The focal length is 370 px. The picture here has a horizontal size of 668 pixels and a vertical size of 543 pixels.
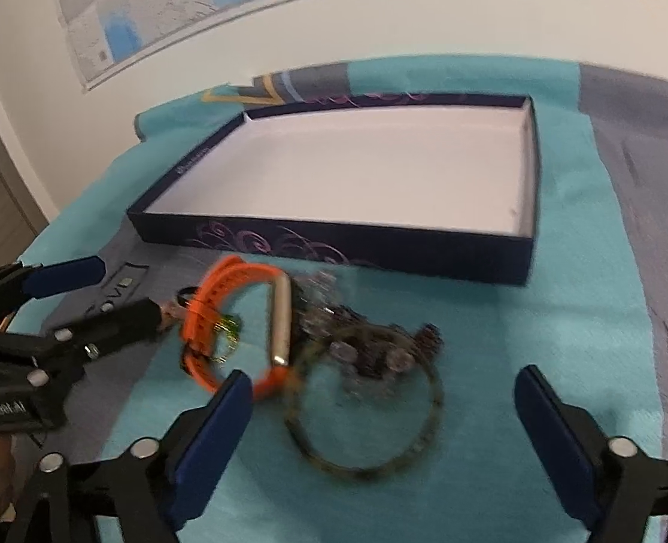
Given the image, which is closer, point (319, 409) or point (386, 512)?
point (386, 512)

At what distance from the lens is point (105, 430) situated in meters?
0.163

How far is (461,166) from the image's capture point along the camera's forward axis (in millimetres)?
244

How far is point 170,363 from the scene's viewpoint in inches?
7.34

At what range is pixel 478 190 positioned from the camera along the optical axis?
22.0cm

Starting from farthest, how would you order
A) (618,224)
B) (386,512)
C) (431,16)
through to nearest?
(431,16), (618,224), (386,512)

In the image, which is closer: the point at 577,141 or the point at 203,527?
the point at 203,527

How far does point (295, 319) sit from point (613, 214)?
193mm

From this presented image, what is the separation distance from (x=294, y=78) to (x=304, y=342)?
374mm

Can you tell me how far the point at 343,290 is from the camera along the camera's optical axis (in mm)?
190

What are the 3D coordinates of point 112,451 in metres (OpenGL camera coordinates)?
(-0.121, -0.093, -0.152)

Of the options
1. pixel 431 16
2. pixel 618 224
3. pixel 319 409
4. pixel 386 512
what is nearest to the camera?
pixel 386 512

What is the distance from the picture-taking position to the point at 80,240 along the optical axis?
34.7cm

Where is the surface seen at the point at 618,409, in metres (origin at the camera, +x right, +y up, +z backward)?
(0.108, -0.054, -0.103)

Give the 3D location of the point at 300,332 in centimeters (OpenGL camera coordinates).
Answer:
(-1.5, -2.7, -15.9)

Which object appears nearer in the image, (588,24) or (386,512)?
(386,512)

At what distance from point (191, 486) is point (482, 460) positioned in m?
0.098

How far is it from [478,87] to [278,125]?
0.216 m

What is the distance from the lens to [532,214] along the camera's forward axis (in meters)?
0.152

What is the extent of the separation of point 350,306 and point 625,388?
5.26 inches

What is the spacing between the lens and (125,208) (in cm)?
36.3

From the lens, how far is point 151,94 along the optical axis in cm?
55.0
